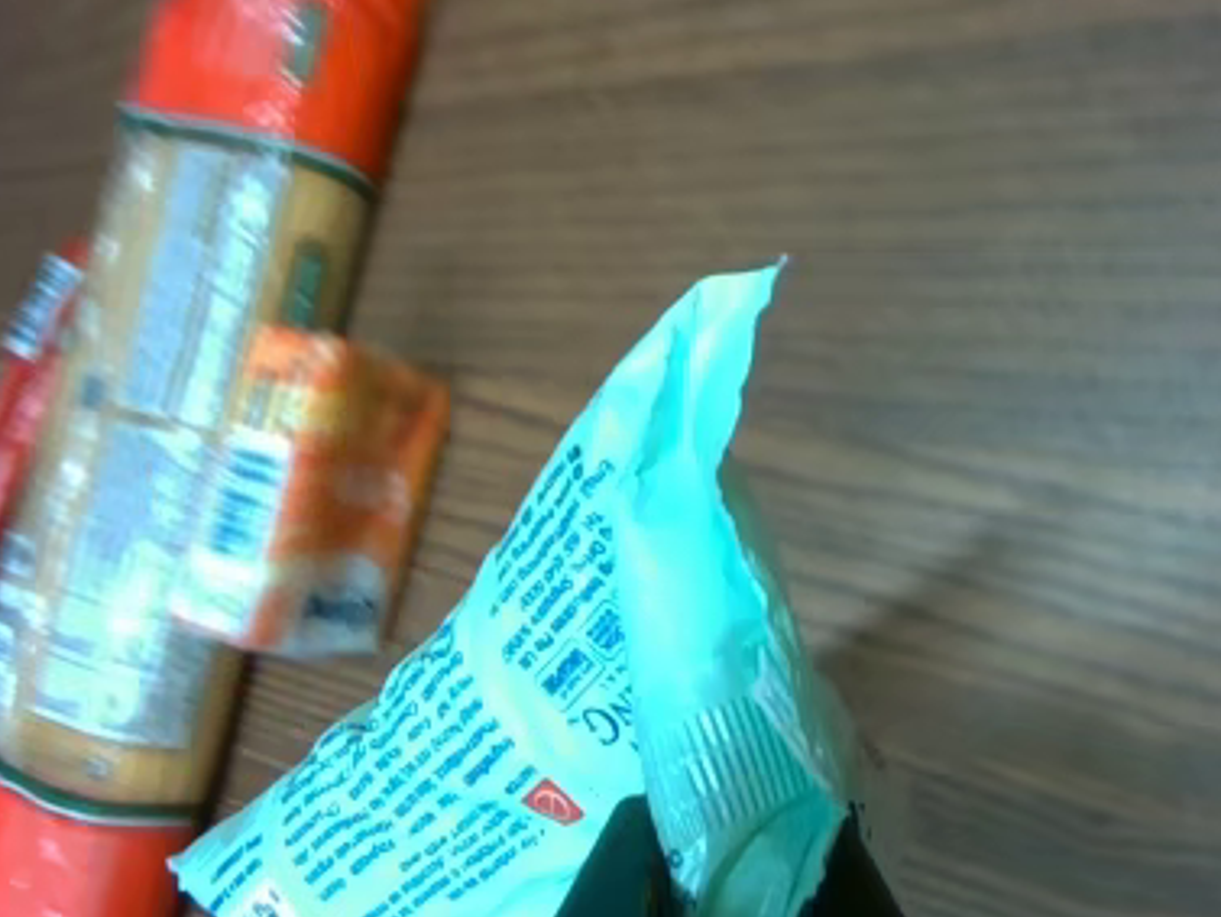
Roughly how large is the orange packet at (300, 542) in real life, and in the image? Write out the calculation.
Actual size ≈ 7.4 cm
Edges: (268, 652), (359, 348)
Size in the image = √((359 - 268)² + (652 - 348)²) = 317 px
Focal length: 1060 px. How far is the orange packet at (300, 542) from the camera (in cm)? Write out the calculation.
Depth = focal length · actual size / size in the image = 1060 · 7.4 / 317 = 24.7 cm
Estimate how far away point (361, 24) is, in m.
0.29
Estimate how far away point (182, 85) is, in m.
0.29
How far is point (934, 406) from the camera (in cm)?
24.7
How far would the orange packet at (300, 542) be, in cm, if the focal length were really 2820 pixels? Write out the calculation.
Depth = focal length · actual size / size in the image = 2820 · 7.4 / 317 = 65.8 cm
